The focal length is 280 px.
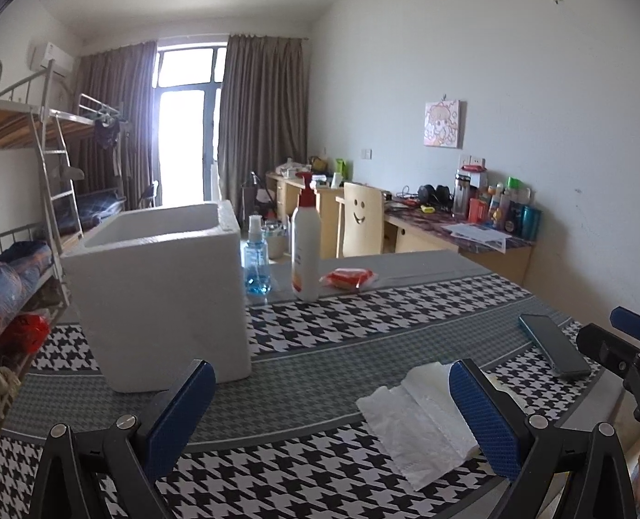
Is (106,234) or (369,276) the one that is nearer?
(106,234)

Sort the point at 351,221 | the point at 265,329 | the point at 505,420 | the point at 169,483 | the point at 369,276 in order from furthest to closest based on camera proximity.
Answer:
the point at 351,221
the point at 369,276
the point at 265,329
the point at 169,483
the point at 505,420

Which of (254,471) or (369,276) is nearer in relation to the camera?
(254,471)

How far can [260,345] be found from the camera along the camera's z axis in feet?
1.088

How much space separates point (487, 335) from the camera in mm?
355

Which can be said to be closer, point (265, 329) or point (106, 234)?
point (106, 234)

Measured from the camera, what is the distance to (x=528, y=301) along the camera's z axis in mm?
460

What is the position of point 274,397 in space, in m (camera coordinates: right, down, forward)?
(-0.046, 0.135, 0.253)

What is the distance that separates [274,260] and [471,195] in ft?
6.101

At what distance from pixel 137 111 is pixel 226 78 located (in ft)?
3.974

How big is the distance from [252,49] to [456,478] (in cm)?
421.5

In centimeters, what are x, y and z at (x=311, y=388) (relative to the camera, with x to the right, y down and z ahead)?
(-0.9, 13.1, 26.7)

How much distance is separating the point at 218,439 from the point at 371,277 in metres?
0.370

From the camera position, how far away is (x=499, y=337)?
0.349m

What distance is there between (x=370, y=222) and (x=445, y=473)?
113.6 cm

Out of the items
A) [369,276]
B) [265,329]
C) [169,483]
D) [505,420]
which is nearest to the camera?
[505,420]

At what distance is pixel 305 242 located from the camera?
0.409m

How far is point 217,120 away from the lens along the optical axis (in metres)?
3.252

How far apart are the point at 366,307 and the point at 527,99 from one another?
50.97 inches

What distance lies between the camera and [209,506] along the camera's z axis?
13.5 cm

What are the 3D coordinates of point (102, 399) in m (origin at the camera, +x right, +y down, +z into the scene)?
(-0.236, 0.143, 0.208)

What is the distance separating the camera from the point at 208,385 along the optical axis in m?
0.095

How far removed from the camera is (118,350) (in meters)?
0.208
